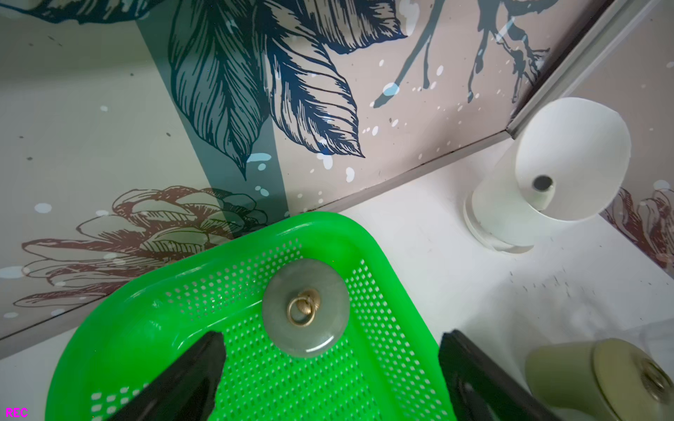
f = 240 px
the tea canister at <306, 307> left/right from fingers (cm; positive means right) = -2.3
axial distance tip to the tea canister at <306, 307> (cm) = 8.3
